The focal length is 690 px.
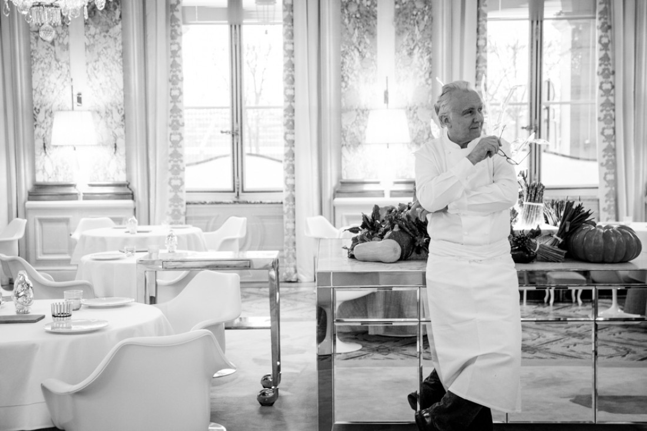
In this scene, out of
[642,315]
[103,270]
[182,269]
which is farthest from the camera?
[103,270]

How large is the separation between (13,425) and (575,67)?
24.6ft

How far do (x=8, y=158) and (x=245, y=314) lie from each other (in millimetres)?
3719

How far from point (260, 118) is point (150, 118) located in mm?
1316

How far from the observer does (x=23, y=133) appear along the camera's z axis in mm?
8031

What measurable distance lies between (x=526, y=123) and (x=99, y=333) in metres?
6.73

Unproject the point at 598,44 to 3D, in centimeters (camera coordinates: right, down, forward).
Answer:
(322, -200, 812)

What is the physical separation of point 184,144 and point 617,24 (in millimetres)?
5238

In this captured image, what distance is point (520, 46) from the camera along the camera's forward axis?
8320 mm

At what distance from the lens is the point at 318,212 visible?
8125 millimetres

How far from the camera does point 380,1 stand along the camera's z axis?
8039 millimetres

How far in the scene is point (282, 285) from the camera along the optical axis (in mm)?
7871

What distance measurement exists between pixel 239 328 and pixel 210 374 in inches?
72.1

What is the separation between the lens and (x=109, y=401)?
240 cm

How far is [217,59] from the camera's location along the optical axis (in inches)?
332

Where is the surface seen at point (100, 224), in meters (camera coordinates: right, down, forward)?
(-2.33, 0.09, 7.23)

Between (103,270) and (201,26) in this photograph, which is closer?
(103,270)

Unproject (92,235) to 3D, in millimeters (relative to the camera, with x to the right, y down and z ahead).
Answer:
(-2066, 182, 6203)

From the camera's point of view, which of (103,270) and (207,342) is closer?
(207,342)

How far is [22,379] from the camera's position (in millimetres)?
2613

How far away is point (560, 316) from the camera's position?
121 inches

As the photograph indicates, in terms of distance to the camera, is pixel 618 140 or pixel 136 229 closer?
pixel 136 229

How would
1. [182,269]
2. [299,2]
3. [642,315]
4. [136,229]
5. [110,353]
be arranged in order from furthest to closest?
[299,2] > [136,229] > [182,269] > [642,315] > [110,353]
